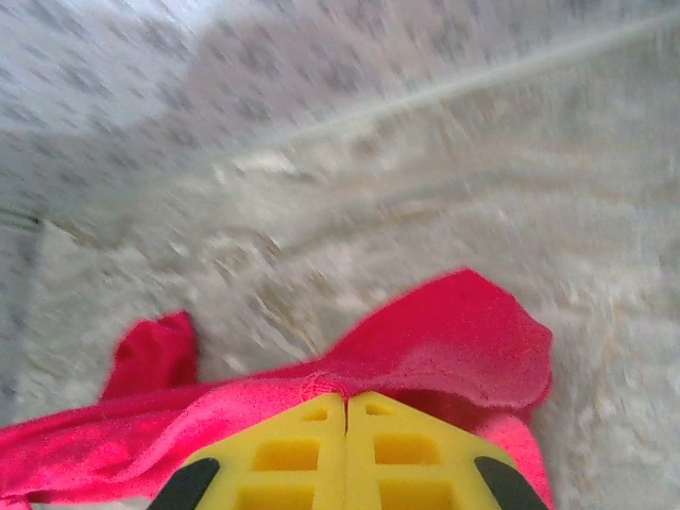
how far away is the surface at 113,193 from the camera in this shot That's 636 mm.
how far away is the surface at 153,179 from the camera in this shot That's 601 mm.
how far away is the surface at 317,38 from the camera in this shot That's 382 mm.
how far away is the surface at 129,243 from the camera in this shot That's 593 mm.
